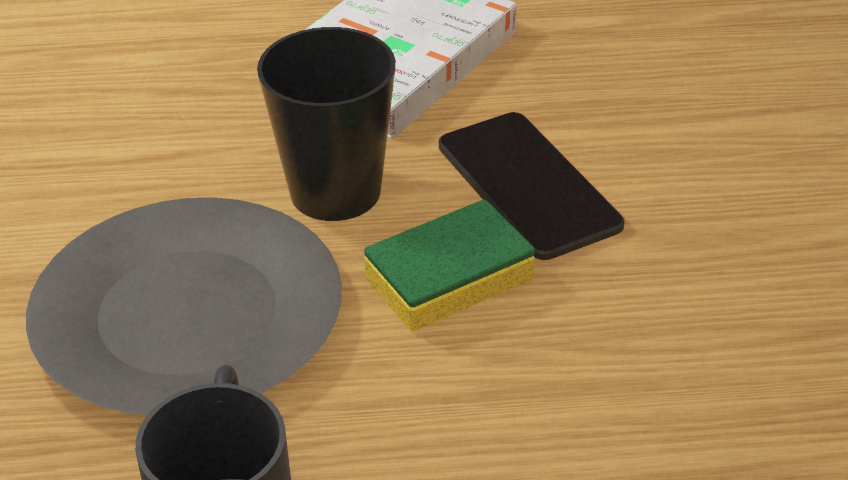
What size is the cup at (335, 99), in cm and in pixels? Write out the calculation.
True span ≈ 12.9 cm
Edge pixels: (316, 28), (365, 212)
Span in the image = sqrt((365 - 316)^2 + (212 - 28)^2) = 190 px
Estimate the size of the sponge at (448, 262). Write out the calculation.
True span ≈ 9.9 cm
Edge pixels: (379, 293), (518, 232)
Span in the image = sqrt((518 - 379)^2 + (293 - 232)^2) = 152 px
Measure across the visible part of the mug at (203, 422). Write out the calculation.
True span ≈ 7.4 cm
Edge pixels: (142, 422), (283, 422)
Span in the image = 283 - 142 = 141 px
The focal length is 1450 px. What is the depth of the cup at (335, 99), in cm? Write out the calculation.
Depth = focal length * true span / span in the image = 1450 * 12.9 / 190 = 98.4 cm
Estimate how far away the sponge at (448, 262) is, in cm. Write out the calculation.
Depth = focal length * true span / span in the image = 1450 * 9.9 / 152 = 94.4 cm
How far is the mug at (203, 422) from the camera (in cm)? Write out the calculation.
Depth = focal length * true span / span in the image = 1450 * 7.4 / 141 = 76.1 cm
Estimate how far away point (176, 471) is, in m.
0.802
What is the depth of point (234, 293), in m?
0.942
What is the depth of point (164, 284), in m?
0.949
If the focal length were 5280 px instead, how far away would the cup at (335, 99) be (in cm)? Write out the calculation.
Depth = focal length * true span / span in the image = 5280 * 12.9 / 190 = 358.5 cm
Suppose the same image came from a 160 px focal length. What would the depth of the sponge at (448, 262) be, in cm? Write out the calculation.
Depth = focal length * true span / span in the image = 160 * 9.9 / 152 = 10.4 cm
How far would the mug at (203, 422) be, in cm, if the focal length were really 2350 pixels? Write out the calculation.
Depth = focal length * true span / span in the image = 2350 * 7.4 / 141 = 123.3 cm
